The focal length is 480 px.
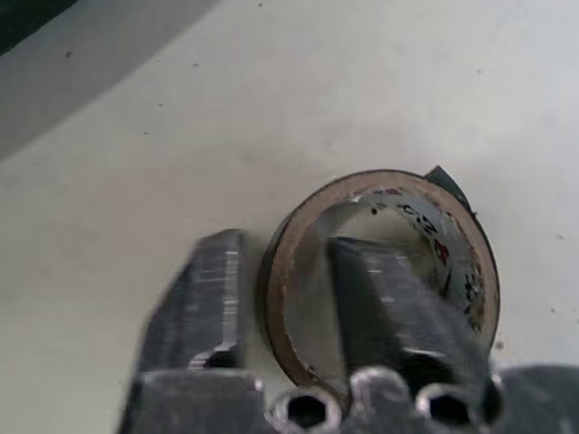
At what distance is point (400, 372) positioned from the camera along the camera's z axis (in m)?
0.065

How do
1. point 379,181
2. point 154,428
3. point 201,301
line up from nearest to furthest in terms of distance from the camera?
point 154,428 → point 201,301 → point 379,181

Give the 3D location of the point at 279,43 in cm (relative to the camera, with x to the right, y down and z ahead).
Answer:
(-0.2, -4.3, 11.8)

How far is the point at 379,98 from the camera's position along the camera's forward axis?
12.1 cm

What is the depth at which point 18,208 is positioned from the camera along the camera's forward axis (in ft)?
0.341

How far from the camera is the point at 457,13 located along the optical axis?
128 mm

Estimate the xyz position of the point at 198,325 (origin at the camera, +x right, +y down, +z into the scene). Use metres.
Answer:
(-0.013, 0.015, 0.066)

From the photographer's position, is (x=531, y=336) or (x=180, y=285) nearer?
(x=180, y=285)

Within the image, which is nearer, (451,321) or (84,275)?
(451,321)

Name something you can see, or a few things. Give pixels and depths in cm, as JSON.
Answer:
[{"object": "tape roll", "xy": [290, 264], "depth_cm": 9.2}]

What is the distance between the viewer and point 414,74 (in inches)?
4.85

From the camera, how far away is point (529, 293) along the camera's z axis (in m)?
0.119

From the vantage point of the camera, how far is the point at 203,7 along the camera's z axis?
116mm

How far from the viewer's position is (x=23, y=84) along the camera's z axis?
0.350 feet

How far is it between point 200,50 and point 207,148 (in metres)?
0.024

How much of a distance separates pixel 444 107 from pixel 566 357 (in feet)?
0.225

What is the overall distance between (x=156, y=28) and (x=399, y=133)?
0.212ft

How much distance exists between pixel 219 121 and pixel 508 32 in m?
0.079
